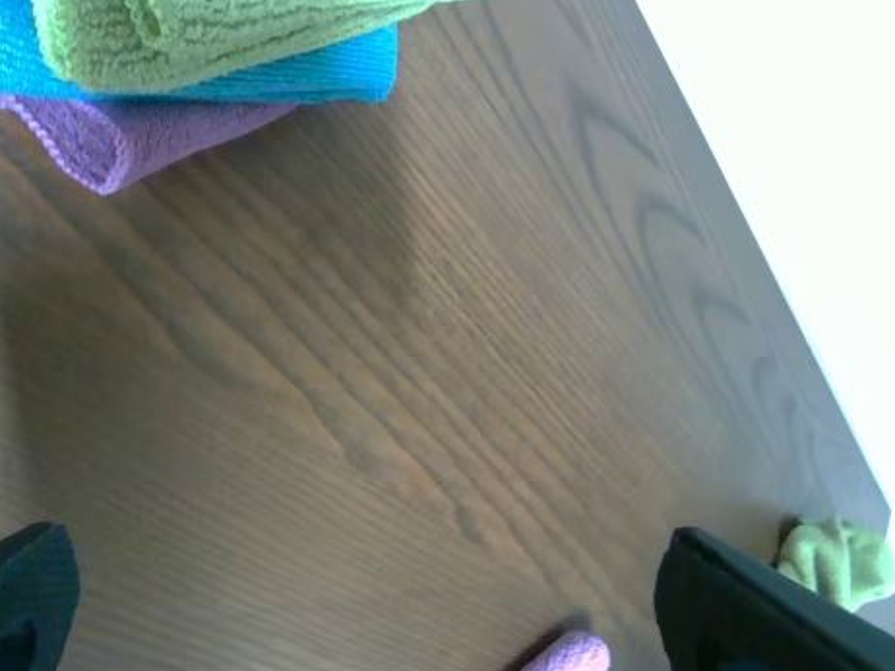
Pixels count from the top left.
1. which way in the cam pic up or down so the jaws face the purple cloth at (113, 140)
In the picture, up.
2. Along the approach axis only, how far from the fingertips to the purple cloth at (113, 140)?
It's 11.8 cm.
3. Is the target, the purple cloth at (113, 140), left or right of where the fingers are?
Left!
